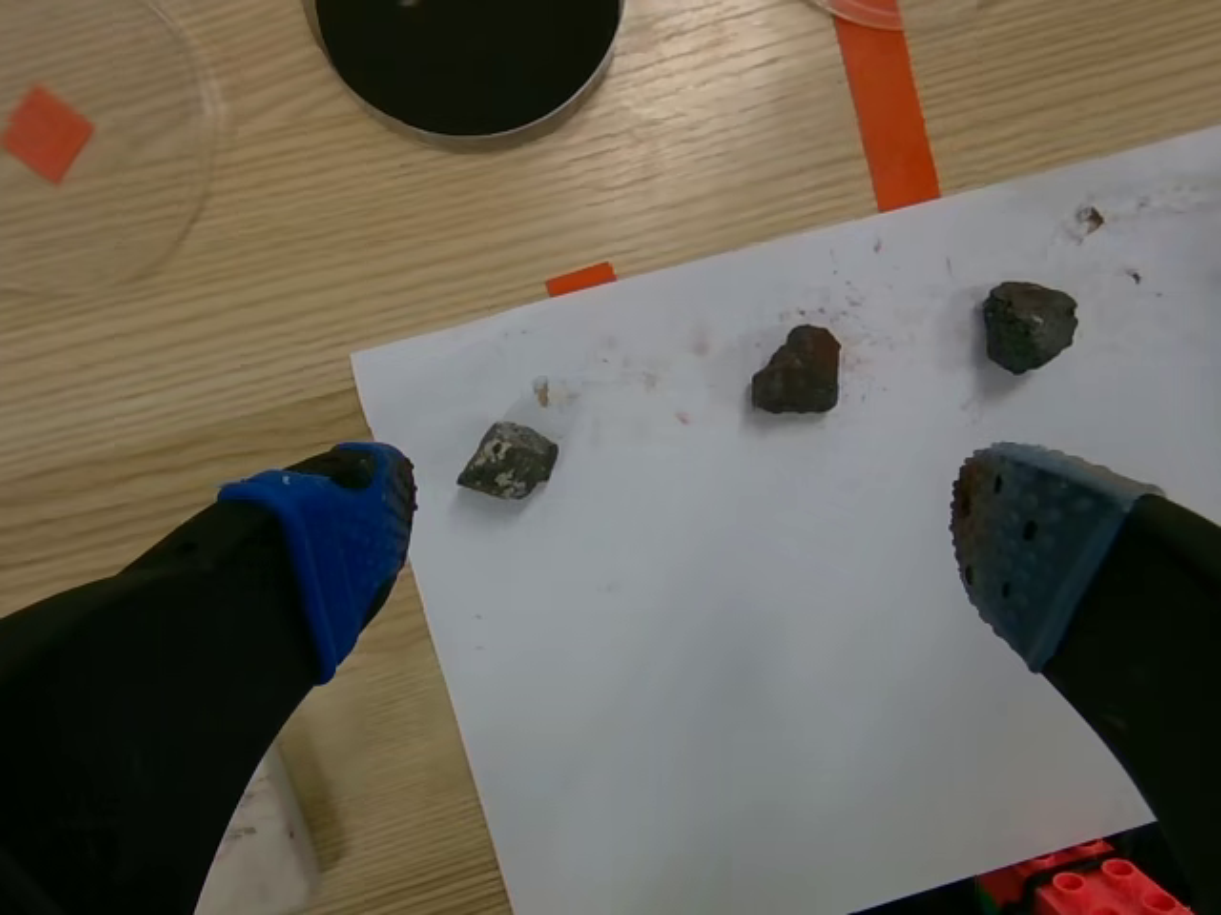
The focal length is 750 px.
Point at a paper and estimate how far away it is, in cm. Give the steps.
Position in the image: (735, 694)
Endpoints: (784, 241), (951, 879)
Size in the image = sqrt((951 - 784)**2 + (879 - 241)**2) = 659 px
Real size ~ 20.9 cm
Distance from the camera = focal length * real size / size in the image = 750 * 20.9 / 659 = 23.8 cm
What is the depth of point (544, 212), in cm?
21.7
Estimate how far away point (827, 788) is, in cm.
23.4
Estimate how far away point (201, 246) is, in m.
0.211
